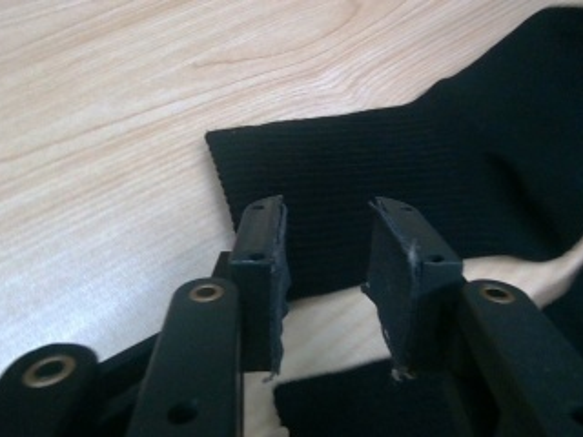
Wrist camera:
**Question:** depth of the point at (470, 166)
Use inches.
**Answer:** 6.6 in or so.

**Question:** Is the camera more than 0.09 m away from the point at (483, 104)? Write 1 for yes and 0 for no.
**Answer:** 1

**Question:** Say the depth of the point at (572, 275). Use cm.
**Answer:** Roughly 15.2 cm from the viewpoint.

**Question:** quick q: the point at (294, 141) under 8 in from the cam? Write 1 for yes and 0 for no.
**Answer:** 1

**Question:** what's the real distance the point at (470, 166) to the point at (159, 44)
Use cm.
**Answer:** roughly 15.1 cm

